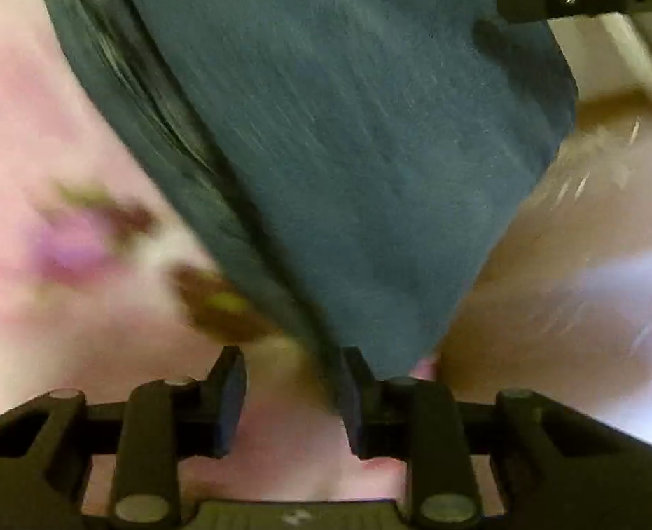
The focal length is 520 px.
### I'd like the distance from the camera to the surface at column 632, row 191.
0.798 m

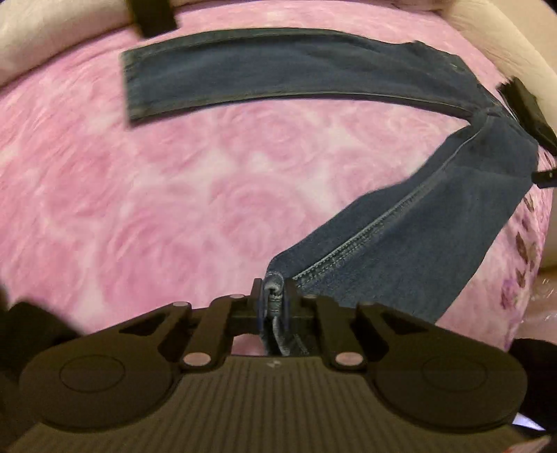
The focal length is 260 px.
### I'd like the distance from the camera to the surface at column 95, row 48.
0.262 m

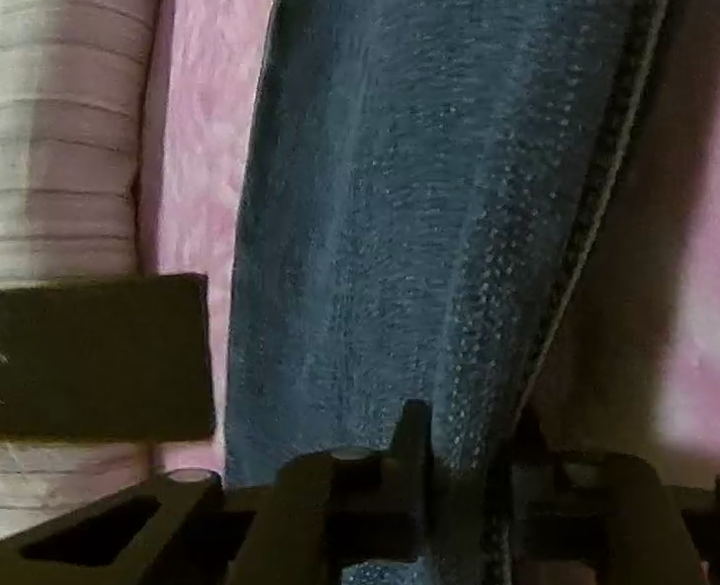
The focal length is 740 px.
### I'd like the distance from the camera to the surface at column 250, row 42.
0.301 m

